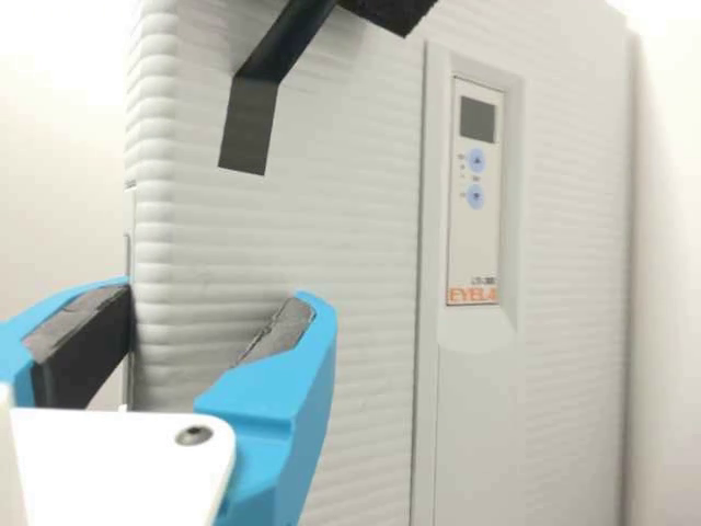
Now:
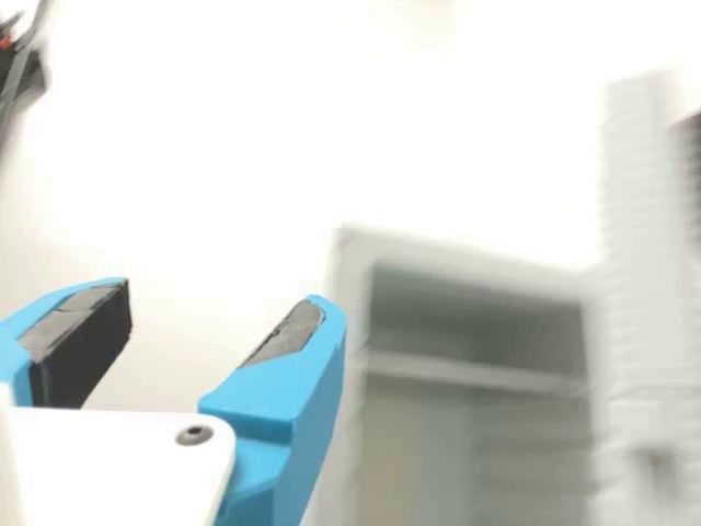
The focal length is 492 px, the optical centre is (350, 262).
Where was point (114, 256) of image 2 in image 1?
out of view
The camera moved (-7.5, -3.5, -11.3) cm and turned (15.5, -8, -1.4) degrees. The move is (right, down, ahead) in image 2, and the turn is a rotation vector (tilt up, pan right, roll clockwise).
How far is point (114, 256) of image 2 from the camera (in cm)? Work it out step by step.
In image 1: out of view, so can't triangulate
Estimated depth ~ 35.8 cm
